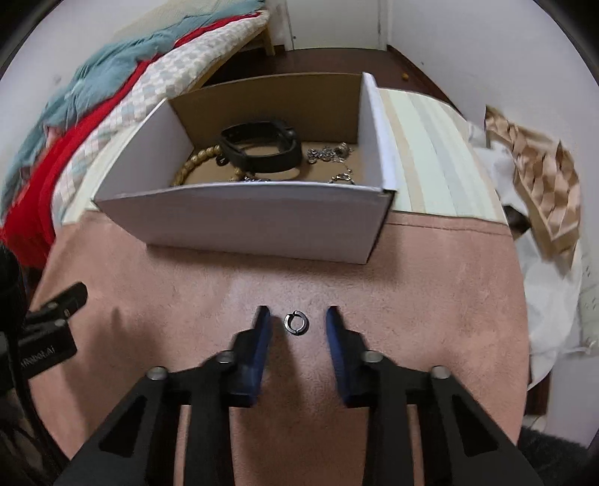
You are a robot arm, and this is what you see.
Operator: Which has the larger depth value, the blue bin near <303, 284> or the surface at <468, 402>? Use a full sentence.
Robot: The camera can't see the blue bin from here.
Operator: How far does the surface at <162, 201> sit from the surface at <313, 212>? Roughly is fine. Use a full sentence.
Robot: As the crow flies, the surface at <313, 212> to the surface at <162, 201> is 8 cm.
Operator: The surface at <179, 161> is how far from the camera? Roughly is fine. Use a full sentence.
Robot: The surface at <179, 161> appears at a camera distance of 19 cm.
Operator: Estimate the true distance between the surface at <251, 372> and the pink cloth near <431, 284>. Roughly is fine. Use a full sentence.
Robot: The straight-line distance between the surface at <251, 372> and the pink cloth near <431, 284> is 12 cm.
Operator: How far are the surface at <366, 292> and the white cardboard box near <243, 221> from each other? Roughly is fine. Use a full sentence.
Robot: The 3D distance between the surface at <366, 292> and the white cardboard box near <243, 221> comes to 8 cm.
